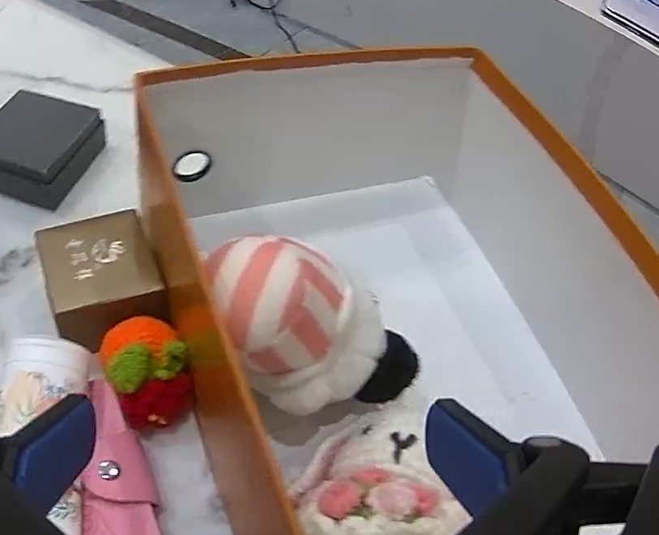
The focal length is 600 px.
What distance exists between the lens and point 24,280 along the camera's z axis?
1.068 ft

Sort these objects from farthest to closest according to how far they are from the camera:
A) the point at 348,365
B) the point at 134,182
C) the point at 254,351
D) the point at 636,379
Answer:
the point at 134,182, the point at 636,379, the point at 348,365, the point at 254,351

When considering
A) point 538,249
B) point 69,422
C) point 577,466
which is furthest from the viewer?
point 538,249

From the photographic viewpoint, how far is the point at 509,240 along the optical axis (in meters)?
0.375

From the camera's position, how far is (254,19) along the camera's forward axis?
4.287ft

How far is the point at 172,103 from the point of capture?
0.968ft

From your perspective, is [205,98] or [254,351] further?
[205,98]

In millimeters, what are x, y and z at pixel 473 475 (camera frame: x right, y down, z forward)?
(28, 39, 109)

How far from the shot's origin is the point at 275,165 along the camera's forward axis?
14.30 inches

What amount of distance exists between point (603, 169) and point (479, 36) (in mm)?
371

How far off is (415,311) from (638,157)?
97.4cm

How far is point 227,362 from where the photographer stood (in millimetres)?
194

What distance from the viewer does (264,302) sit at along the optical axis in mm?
223

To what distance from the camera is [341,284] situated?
10.24 inches

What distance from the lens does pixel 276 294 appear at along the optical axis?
0.224m

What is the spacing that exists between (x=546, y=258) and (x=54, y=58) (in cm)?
41.7

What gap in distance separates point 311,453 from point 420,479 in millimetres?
74

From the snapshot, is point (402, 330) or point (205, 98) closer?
point (205, 98)

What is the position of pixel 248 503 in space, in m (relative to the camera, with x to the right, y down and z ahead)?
(-0.028, 0.086, 0.211)

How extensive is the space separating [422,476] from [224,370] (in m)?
0.099

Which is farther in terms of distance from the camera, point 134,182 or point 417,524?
point 134,182

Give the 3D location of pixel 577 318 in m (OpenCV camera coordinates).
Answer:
(0.142, 0.029, 0.330)

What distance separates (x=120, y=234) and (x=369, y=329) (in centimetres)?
13.7
